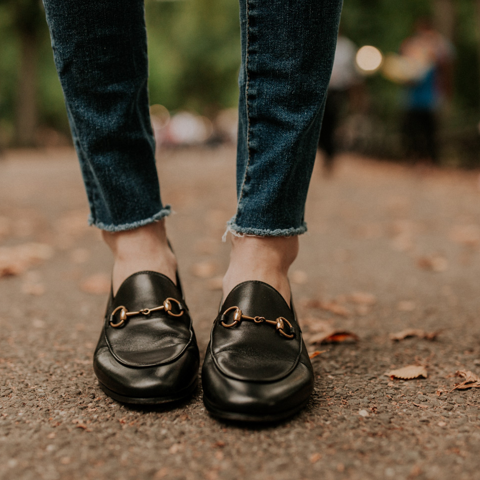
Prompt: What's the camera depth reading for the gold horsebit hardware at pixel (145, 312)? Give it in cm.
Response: about 73.9 cm

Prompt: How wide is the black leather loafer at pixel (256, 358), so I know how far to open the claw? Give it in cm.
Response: about 8.6 cm

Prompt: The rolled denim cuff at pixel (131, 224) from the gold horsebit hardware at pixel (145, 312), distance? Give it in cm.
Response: about 9.2 cm

